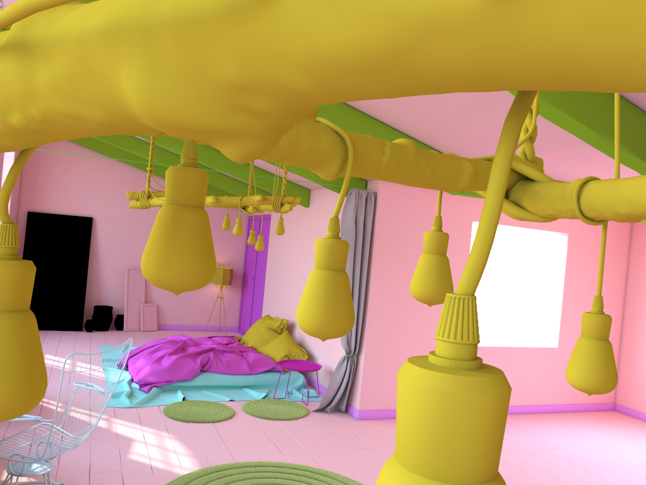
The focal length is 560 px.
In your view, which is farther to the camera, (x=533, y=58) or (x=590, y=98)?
(x=590, y=98)

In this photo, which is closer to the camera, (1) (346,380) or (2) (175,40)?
(2) (175,40)

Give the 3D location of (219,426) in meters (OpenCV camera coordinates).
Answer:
(-1.12, 1.93, 6.09)

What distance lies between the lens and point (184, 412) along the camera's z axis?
250 inches

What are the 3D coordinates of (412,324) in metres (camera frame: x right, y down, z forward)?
(1.13, 0.95, 7.04)

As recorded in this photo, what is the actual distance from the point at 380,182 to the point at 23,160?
632cm

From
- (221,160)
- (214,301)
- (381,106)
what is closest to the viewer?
(381,106)

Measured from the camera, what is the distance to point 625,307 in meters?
8.42

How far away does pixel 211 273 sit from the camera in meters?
0.77

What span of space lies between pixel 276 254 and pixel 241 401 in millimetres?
3714

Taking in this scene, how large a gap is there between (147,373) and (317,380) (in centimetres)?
224

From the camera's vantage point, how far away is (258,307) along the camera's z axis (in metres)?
11.1

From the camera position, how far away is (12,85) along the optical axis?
1.39 feet

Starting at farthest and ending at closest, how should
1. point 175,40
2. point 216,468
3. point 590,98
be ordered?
point 216,468 → point 590,98 → point 175,40

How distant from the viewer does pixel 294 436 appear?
6.01 meters

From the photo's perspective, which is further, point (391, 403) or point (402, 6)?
point (391, 403)

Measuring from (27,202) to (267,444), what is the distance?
25.2ft

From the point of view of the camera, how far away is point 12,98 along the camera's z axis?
43 cm

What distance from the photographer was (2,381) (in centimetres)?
56

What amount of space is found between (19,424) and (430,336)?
471 centimetres

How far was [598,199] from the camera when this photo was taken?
1106mm

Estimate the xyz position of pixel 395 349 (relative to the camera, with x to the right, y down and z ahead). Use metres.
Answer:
(0.90, 1.25, 6.95)

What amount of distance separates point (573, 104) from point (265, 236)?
8.43m
